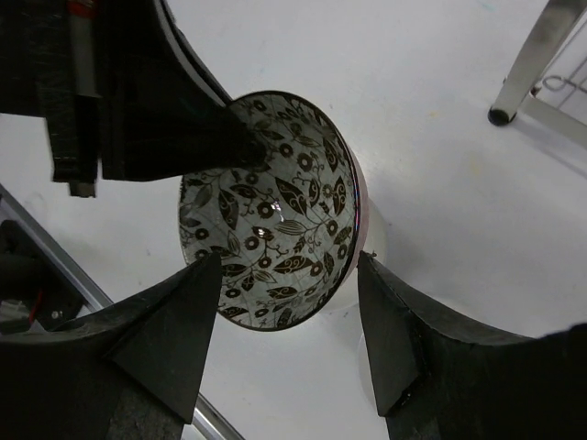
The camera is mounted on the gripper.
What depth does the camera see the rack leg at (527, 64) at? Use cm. 25 cm
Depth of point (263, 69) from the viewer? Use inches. 17 in
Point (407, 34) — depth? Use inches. 15 in
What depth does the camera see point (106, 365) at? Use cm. 6 cm
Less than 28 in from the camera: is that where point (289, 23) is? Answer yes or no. Yes
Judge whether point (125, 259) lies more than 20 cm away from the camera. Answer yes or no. Yes
